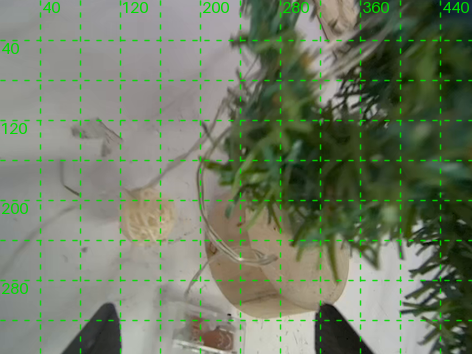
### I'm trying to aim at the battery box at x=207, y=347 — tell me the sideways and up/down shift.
Left 0.9 cm, down 10.4 cm

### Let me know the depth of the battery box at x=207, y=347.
Around 19.4 cm

